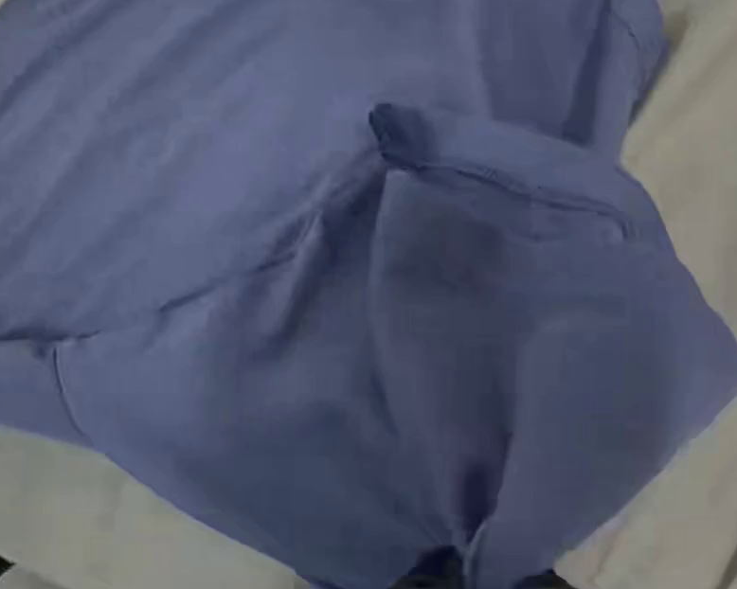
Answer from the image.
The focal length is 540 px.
Q: Does the gap between the lens and the spot at pixel 633,525 exceed 51 millimeters? True or false?
A: True.
Q: Tell me if the spot at pixel 652,458 is farther away than the spot at pixel 578,187. True or false?
A: False.
Q: Find the real distance, not the image one, between the spot at pixel 652,458 and the spot at pixel 176,347. Tell me briefly.
A: Looks like 149 millimeters.
